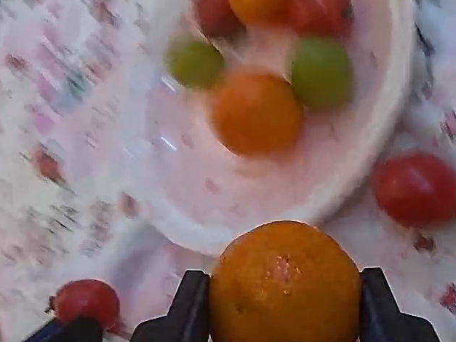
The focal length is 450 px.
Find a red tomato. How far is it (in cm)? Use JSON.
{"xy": [417, 189], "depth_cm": 15.3}
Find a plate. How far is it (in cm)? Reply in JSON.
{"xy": [374, 150], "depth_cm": 16.8}
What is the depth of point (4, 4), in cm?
45.4
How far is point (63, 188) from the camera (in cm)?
35.2
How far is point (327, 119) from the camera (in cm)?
21.6
